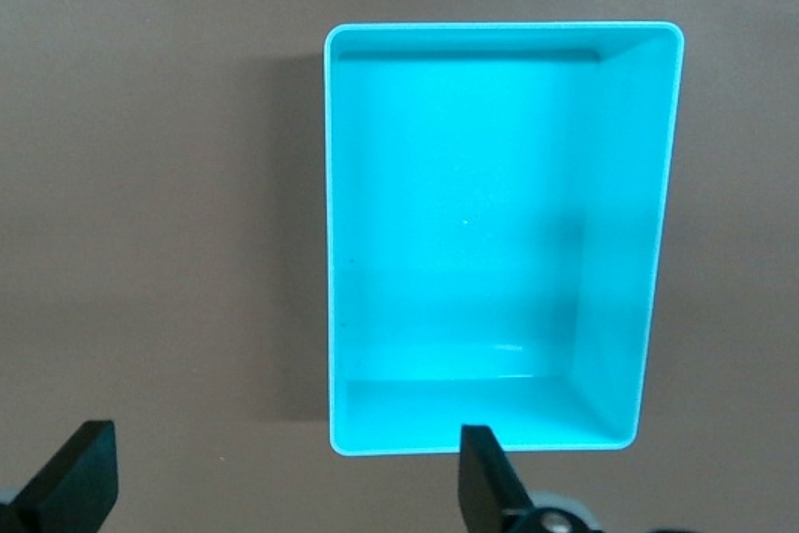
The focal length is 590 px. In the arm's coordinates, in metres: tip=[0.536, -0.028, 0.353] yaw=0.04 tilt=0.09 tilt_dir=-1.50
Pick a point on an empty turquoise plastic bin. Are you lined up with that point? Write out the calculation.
Empty turquoise plastic bin: pixel (351, 223)
Spot straight below the gripper: (314, 212)
Error right in the picture ≈ 0.032 m
Error up in the picture ≈ -0.009 m
Picture right, in the arm's axes = (cos(yaw), sin(yaw)) = (cos(0.04), sin(0.04)) = (0.999, 0.040)
Picture up, in the arm's axes = (-sin(yaw), cos(yaw)) = (-0.040, 0.999)
Move = error right · picture right + error up · picture up = 0.032 · (0.999, 0.040) + (-0.009) · (-0.040, 0.999) = (0.032, -0.008) m
Goal = tip + move = (0.536, -0.028) + (0.032, -0.008) = (0.568, -0.036) m
Distance to move = √(0.032² + (-0.008)²) = 0.033 m
Lined up (within 0.02 m)? 0.033 ≥ 0.02, so no
